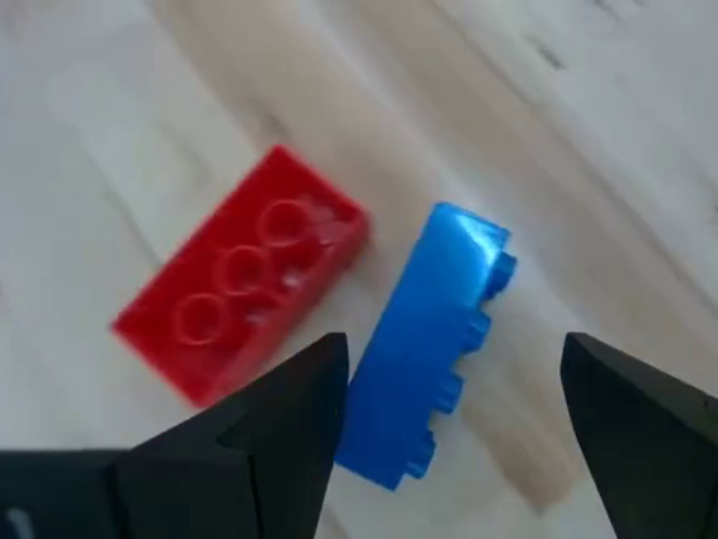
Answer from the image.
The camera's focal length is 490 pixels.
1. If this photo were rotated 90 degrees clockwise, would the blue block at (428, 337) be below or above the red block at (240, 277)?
Below.
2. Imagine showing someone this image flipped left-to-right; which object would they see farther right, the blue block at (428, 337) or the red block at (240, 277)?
The red block.
